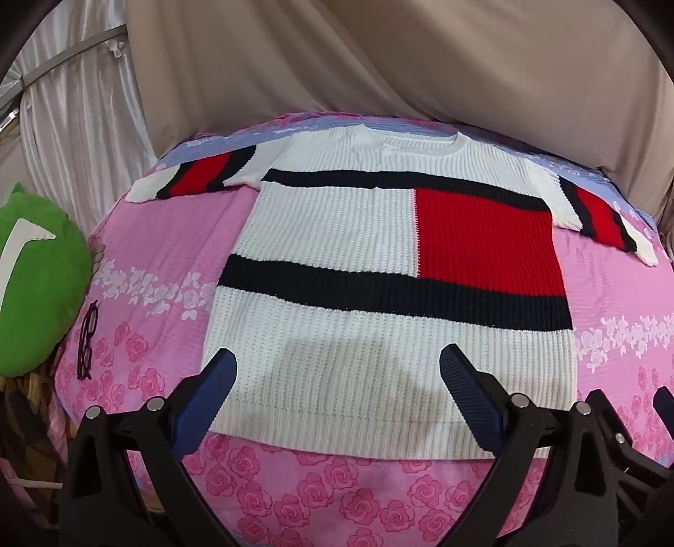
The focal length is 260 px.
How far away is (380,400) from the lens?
201 mm

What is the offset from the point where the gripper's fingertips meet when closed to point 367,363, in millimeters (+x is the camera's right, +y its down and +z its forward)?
(29, 45, 92)

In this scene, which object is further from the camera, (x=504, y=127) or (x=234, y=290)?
(x=504, y=127)

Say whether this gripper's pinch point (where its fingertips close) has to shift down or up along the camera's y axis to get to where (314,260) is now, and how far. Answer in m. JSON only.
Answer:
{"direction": "up", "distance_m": 0.052}

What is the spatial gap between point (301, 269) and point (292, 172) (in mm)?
212

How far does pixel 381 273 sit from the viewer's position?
0.279m

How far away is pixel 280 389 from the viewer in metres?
0.211

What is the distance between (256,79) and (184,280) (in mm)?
559

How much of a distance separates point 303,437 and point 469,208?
0.355 m

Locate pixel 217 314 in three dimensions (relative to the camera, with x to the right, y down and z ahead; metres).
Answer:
(-0.129, 0.042, 0.260)

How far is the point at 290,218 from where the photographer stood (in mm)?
342

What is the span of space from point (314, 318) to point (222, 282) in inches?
4.75

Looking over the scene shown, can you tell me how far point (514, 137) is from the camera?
0.455 m

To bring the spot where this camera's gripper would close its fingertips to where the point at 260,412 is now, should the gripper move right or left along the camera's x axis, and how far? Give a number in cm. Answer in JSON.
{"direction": "left", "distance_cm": 6.6}

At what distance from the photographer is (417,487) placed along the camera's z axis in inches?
5.95

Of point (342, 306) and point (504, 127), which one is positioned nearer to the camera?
point (342, 306)

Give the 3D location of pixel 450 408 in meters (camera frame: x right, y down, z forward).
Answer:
(0.100, 0.117, 0.190)

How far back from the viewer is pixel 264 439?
0.182 metres

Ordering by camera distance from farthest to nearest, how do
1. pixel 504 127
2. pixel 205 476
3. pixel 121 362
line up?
pixel 504 127
pixel 121 362
pixel 205 476

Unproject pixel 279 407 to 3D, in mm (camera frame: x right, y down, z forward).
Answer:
(-49, 115, 202)

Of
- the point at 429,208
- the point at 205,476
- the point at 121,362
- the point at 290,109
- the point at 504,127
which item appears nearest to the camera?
the point at 205,476

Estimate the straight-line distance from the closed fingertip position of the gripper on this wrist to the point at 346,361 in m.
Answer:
0.104

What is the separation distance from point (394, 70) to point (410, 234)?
0.428m

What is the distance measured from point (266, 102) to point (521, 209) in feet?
2.143

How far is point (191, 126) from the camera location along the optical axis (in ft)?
1.941

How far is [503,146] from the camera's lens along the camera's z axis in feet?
1.587

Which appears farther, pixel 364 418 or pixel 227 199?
pixel 227 199
